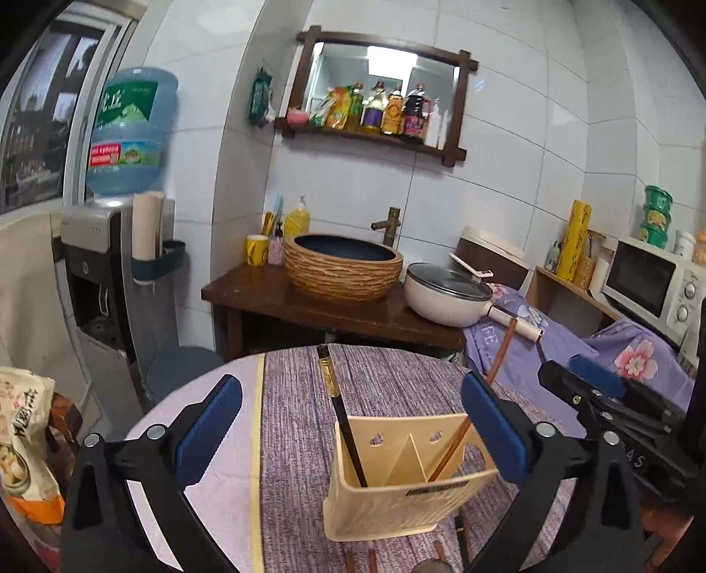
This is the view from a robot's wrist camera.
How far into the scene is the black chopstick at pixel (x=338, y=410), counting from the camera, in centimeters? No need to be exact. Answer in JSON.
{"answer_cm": 20}

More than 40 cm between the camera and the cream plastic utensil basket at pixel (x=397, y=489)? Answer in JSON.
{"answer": false}

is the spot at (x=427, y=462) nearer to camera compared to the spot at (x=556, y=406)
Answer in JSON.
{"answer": true}

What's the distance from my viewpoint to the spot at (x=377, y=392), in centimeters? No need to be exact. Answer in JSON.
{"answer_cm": 46}

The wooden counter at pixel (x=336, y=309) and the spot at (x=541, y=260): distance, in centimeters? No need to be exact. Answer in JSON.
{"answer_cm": 104}

